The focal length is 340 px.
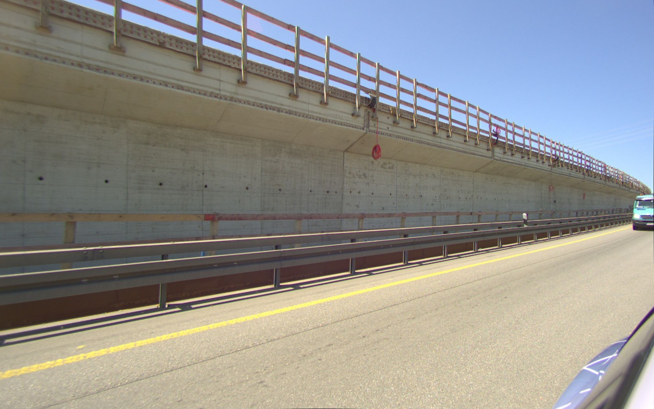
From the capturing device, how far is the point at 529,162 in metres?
21.2

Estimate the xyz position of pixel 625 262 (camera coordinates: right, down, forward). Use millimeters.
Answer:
(7942, 1560, 8852)

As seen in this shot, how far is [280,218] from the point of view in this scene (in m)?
8.50

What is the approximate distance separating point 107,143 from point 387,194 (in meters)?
9.76

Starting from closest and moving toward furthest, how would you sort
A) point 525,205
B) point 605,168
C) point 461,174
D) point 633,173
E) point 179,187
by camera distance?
point 179,187 < point 461,174 < point 525,205 < point 605,168 < point 633,173

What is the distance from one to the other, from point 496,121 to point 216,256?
52.1 ft

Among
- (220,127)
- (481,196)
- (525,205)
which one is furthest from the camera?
(525,205)

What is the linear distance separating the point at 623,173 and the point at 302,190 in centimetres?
5016

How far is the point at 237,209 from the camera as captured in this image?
9538 millimetres

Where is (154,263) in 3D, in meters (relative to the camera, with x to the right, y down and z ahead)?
(-4.01, 1.45, 8.07)

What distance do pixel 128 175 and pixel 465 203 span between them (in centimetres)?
1573

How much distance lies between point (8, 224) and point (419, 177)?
13622 mm

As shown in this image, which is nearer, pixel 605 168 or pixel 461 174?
pixel 461 174

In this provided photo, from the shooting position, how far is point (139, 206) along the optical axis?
790cm

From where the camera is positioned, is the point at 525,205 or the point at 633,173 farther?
the point at 633,173

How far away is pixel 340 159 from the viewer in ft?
39.6

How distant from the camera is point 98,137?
7382 mm

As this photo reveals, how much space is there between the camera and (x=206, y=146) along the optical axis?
29.4 feet

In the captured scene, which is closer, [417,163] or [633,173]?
[417,163]

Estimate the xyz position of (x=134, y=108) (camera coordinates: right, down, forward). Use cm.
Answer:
(-423, -198, 758)

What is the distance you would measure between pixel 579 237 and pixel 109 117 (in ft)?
64.6

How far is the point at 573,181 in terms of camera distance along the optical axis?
98.1ft

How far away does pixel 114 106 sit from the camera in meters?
7.37
